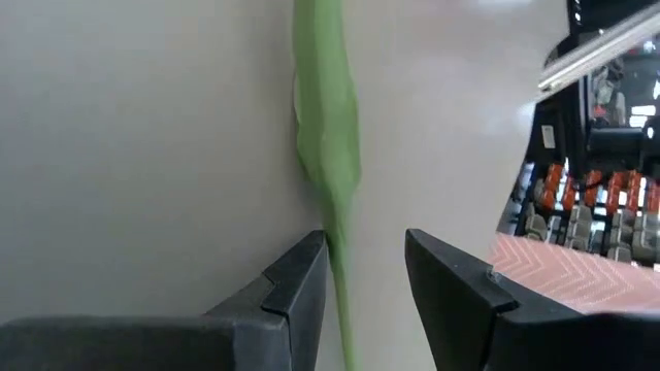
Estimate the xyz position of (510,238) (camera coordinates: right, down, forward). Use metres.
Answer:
(0.987, 0.276, 1.842)

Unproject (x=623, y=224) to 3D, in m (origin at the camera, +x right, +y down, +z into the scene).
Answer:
(2.309, 0.281, 2.626)

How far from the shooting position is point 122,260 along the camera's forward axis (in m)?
0.073

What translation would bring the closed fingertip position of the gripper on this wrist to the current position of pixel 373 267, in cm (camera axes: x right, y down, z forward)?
(0.8, 1.5, 3.4)

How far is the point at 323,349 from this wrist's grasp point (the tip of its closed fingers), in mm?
47

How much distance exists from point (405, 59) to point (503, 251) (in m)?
1.891

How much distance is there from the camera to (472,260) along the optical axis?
0.079 m

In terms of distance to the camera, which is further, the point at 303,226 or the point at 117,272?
the point at 303,226

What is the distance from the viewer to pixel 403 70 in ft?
0.469

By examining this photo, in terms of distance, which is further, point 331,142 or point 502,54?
point 502,54

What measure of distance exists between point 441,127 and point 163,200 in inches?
5.55

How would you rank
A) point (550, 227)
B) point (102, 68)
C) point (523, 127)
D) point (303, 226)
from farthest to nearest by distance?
point (550, 227) → point (523, 127) → point (303, 226) → point (102, 68)

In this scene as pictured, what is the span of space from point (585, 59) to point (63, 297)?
1.340 feet

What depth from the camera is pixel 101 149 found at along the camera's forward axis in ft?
0.222

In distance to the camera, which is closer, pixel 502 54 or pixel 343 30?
pixel 343 30

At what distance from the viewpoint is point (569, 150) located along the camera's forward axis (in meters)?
0.479

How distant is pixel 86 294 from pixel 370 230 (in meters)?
0.097

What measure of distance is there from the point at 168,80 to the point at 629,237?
3381 millimetres

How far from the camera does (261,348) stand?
46mm

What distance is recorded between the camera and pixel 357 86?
122mm

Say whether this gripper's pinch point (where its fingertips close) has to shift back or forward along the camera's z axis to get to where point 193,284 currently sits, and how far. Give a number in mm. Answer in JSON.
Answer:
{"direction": "back", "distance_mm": 24}

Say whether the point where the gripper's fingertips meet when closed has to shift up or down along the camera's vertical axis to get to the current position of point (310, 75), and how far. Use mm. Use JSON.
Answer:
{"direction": "up", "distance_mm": 53}

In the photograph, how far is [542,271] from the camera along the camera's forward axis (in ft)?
5.214

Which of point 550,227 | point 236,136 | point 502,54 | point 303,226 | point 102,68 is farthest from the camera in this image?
point 550,227

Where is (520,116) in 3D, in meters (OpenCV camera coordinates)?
(0.153, -0.059, 0.271)

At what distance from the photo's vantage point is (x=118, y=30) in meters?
0.067

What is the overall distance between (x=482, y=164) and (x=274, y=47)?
17.3 cm
